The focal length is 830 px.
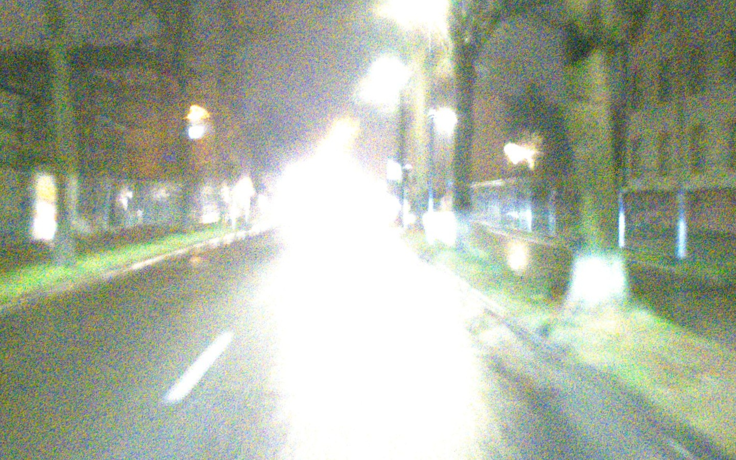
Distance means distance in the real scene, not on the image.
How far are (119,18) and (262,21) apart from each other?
17.8ft

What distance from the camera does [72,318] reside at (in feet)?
35.9

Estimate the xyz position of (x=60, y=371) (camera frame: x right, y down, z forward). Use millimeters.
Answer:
(-2826, 1238, 7695)

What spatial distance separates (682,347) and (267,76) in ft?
79.8

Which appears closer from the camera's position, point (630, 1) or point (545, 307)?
point (630, 1)

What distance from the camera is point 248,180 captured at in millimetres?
44258

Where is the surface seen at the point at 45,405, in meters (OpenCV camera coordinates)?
(-2.45, 1.26, 6.36)

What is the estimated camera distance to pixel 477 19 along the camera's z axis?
2091cm

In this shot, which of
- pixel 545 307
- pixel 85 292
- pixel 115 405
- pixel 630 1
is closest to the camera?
pixel 115 405

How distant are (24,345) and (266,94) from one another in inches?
1011

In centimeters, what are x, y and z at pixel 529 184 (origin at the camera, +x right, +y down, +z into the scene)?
(600, -160, 3084)

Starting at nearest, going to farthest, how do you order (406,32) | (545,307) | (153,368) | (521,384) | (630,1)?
(521,384)
(153,368)
(630,1)
(545,307)
(406,32)

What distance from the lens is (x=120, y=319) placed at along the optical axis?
10826 mm

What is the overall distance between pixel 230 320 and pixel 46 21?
329 inches

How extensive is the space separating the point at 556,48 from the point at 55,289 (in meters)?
9.06

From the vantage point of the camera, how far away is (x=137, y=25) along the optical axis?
31.2 metres

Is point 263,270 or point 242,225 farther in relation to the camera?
point 242,225

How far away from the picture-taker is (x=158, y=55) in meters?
28.4

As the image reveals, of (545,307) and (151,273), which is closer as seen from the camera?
(545,307)

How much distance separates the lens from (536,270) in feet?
55.2

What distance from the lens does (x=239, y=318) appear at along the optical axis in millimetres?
10670

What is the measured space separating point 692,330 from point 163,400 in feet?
17.6

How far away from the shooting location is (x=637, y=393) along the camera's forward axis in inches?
259
